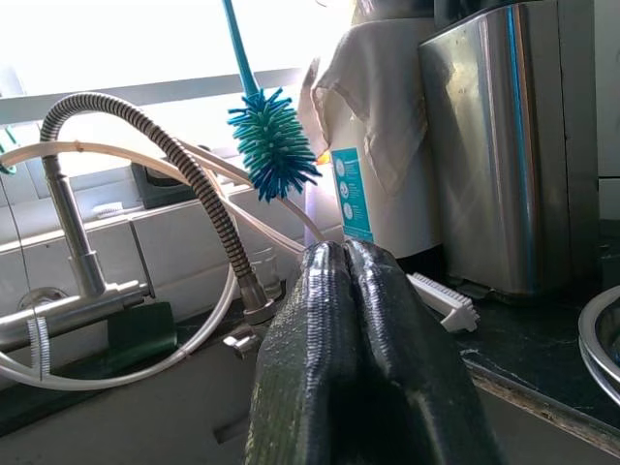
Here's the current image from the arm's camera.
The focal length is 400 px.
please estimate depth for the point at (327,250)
approx. 9.3 centimetres
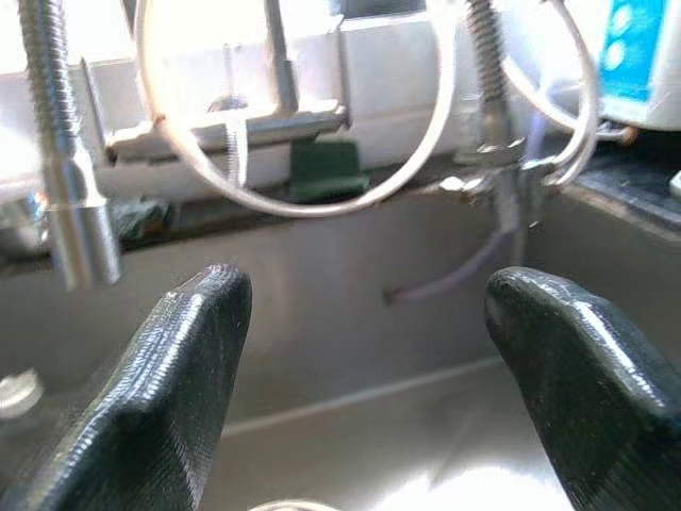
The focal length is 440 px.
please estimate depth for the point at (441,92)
approx. 36.6 centimetres
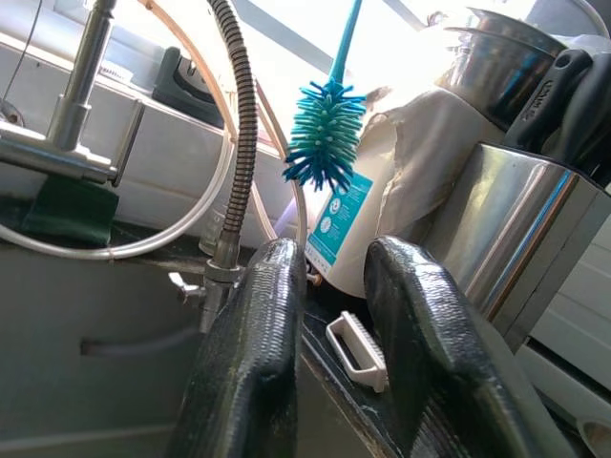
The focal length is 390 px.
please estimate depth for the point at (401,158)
approx. 37.4 centimetres
